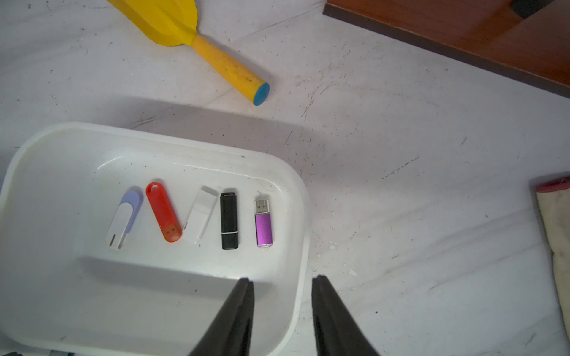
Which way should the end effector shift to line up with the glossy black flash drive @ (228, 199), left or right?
Should be left.
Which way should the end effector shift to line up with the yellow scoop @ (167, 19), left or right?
Should be left.
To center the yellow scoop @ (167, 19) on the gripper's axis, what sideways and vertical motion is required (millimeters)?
Shift 135 millimeters left and 135 millimeters up.
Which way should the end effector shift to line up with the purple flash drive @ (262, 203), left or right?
Should be left.
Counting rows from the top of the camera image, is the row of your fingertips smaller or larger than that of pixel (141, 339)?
The row number is smaller for the fingertips.
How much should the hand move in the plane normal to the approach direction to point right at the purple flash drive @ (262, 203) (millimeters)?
Go 24 millimeters left and 40 millimeters down.
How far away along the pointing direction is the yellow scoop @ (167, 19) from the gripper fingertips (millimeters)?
Roughly 218 millimeters ahead of the tips.
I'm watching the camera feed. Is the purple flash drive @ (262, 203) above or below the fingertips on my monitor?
The purple flash drive @ (262, 203) appears above the fingertips in the photo.
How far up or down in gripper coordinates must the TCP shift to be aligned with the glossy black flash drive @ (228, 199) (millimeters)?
The gripper should go 33 millimeters down.
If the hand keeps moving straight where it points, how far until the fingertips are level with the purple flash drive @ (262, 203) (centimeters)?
That'd be 12.5 centimeters.
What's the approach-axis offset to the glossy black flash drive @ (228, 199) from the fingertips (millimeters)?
Close to 122 millimeters.
